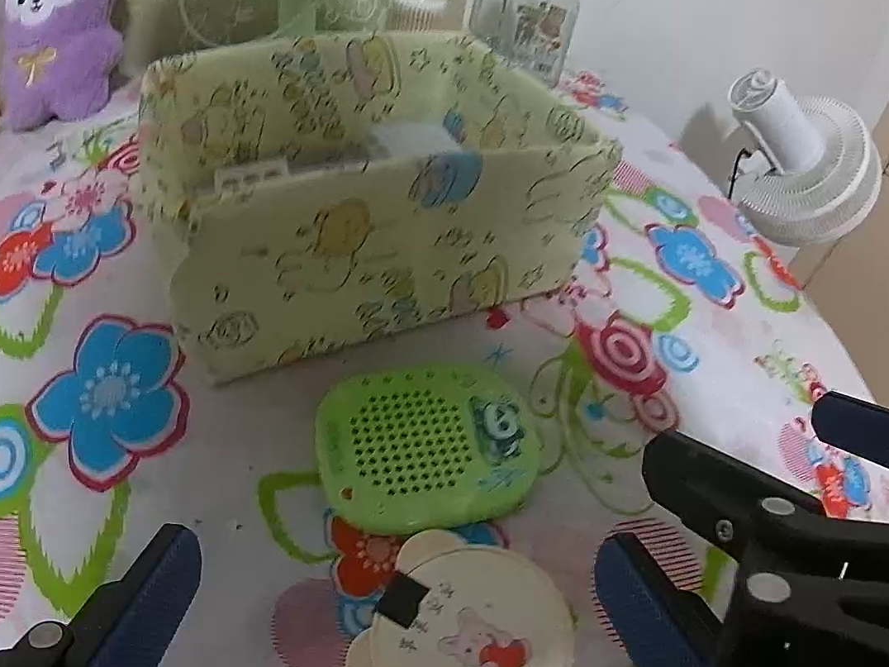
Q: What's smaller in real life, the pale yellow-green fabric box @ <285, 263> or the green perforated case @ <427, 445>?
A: The green perforated case
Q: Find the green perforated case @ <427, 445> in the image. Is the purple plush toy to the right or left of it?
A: Left
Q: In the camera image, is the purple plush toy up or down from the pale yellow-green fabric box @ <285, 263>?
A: Up
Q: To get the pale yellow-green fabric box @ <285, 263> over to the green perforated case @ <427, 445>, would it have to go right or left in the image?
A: Right
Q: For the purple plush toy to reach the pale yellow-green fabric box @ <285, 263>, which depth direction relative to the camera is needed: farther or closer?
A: Closer
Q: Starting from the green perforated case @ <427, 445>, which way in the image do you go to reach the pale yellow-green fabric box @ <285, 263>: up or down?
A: Up
